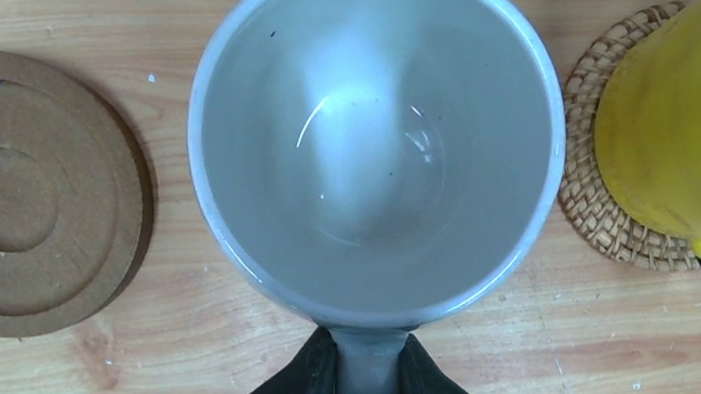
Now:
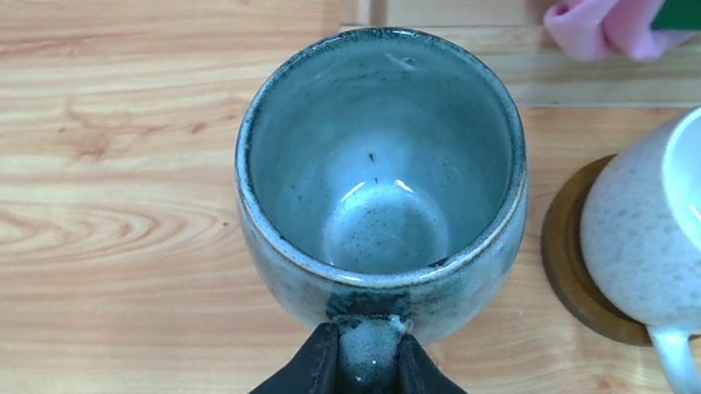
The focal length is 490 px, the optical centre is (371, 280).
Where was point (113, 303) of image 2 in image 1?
out of view
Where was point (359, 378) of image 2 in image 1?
moved
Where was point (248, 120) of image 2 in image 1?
moved
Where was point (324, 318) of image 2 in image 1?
moved
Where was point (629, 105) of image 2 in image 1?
out of view
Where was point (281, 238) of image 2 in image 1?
moved
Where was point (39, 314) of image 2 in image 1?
out of view
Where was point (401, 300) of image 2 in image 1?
moved
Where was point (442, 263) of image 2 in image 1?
moved
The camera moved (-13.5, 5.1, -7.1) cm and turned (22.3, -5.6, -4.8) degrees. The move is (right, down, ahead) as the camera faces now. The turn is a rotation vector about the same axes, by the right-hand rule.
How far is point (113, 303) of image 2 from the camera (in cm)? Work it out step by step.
Match in image 1: out of view, so can't triangulate
Estimated depth ~ 28.5 cm
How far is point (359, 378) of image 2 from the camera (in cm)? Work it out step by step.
Match in image 1: it moved, so can't triangulate
Estimated depth ~ 12.6 cm
